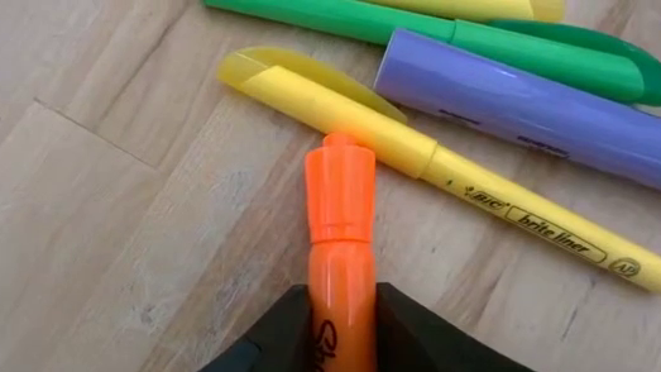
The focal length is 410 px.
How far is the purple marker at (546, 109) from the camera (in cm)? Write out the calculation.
True size: about 1.6 cm
Endpoints: (533, 148), (555, 83)
Size in the image = sqrt((555 - 533)^2 + (148 - 83)^2) = 69 px
Depth = focal length * true size / size in the image = 410 * 1.6 / 69 = 9.5 cm
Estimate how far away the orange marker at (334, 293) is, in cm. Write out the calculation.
True size: about 1.4 cm
Endpoints: (310, 294), (374, 293)
Size in the image = sqrt((374 - 310)^2 + (294 - 293)^2) = 64 px
Depth = focal length * true size / size in the image = 410 * 1.4 / 64 = 9.0 cm
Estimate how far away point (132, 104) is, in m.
0.10
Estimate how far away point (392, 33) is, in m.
0.10
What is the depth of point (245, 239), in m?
0.10
